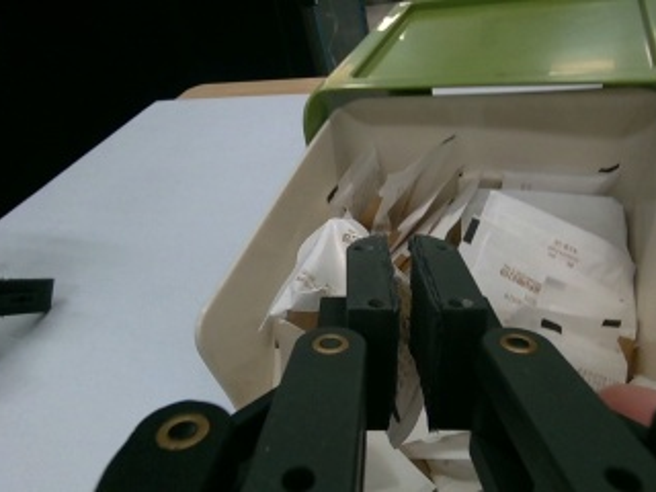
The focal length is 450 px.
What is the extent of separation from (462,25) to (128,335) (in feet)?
0.890

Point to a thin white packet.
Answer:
[400, 394]

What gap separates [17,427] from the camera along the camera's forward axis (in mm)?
264

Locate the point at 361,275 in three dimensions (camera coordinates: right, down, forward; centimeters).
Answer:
(0.7, 0.6, 8.6)

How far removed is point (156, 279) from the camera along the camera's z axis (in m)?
0.332

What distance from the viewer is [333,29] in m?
1.745

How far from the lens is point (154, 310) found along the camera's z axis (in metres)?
0.310

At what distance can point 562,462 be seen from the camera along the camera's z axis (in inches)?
1.83

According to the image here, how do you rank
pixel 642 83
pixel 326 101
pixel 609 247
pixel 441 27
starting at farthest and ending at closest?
pixel 441 27 > pixel 326 101 > pixel 609 247 > pixel 642 83

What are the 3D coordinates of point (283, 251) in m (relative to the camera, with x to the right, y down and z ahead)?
(-0.016, 0.002, 0.166)

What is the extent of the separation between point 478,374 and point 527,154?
0.479ft

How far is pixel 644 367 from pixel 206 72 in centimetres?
149.6

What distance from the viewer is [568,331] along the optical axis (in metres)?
0.139

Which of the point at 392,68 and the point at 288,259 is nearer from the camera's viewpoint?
the point at 288,259

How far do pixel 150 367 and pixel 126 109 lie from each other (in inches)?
43.57

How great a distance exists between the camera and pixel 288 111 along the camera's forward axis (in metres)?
0.498

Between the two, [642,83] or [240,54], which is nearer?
[642,83]

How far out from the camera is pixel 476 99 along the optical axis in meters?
0.180
